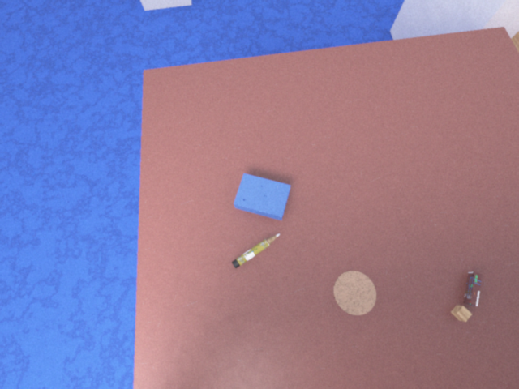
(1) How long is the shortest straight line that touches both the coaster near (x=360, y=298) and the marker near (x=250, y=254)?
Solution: 16.3 centimetres
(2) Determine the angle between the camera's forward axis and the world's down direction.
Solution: 19°
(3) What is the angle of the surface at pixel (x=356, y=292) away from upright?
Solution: 90°
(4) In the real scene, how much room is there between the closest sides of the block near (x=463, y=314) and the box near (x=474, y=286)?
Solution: 1.4 centimetres
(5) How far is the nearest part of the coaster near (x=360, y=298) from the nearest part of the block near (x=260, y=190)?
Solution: 18.2 centimetres
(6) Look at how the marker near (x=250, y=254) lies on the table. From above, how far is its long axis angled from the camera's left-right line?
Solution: 34°
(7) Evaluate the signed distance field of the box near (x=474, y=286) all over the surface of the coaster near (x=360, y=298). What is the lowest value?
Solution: 18.6 centimetres
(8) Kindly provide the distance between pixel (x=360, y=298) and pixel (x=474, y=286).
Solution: 24.0 centimetres
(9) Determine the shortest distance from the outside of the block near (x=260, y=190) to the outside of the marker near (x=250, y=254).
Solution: 3.4 centimetres
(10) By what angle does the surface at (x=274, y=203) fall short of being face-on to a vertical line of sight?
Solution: 0°
